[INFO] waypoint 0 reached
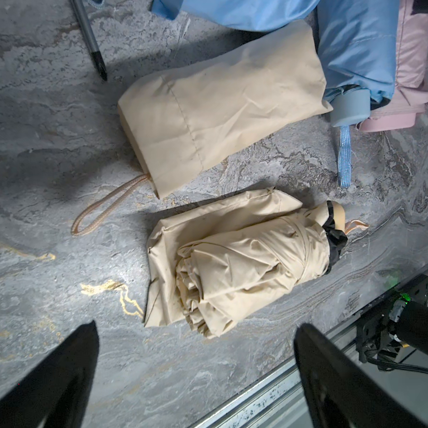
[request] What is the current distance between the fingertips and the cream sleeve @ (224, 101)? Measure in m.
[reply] 0.128 m.
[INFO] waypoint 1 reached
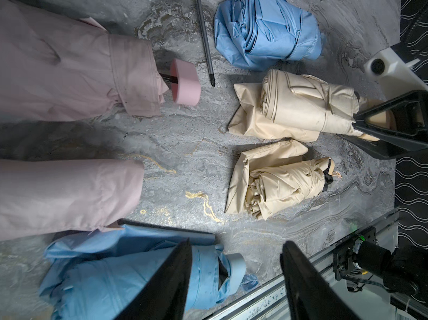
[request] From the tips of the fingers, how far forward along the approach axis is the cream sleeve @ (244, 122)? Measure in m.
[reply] 0.179 m.
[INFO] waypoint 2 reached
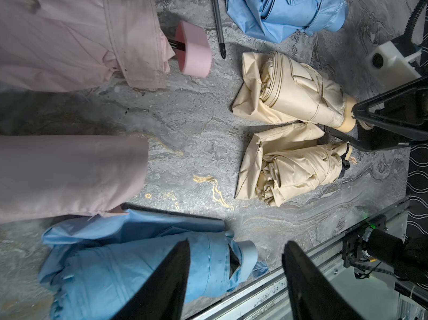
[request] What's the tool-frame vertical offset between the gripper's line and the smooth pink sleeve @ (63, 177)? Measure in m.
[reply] 0.022 m up.
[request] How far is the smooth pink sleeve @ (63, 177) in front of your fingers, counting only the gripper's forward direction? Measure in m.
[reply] 0.033 m.
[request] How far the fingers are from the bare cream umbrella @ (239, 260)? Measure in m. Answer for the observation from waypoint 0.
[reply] 0.086 m.
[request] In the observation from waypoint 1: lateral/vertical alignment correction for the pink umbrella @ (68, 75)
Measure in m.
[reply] 0.118 m to the left, 0.076 m up.
